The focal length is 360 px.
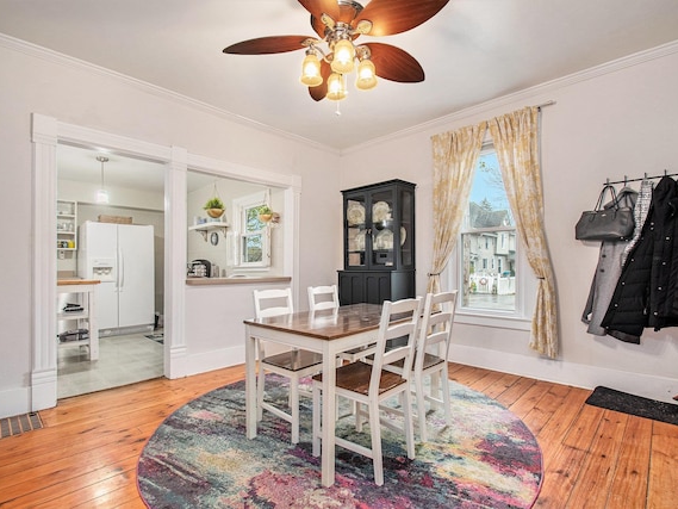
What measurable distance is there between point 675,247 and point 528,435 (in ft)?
5.65

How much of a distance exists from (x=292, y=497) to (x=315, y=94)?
2.41 metres

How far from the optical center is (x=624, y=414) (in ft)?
8.10

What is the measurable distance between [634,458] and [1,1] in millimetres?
4582

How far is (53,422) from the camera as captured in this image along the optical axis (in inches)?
99.2

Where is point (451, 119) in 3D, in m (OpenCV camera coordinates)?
(1.21, -1.46, 3.83)

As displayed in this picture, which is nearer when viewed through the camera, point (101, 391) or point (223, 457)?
point (223, 457)

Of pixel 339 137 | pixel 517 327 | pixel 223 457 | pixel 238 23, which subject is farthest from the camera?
pixel 339 137

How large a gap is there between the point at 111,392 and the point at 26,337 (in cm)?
77

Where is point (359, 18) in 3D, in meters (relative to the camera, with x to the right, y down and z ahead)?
(0.11, -1.21, 1.82)

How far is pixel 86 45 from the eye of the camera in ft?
8.84

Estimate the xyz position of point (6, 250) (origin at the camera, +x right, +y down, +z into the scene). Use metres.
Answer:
(-2.38, -0.03, 2.63)

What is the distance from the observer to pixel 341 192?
4.80 meters

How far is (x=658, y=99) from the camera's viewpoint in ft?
8.76

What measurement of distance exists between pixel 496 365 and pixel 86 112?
14.1 feet

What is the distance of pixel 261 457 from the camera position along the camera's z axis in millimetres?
2034

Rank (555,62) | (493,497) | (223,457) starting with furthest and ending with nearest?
(555,62), (223,457), (493,497)

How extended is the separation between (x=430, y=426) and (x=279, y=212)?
350 cm

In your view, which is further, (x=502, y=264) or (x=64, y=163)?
(x=64, y=163)

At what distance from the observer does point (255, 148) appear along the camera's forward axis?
4083 mm

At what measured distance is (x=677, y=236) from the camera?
2.49 metres

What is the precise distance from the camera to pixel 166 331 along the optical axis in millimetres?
3472

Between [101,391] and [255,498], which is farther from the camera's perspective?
[101,391]
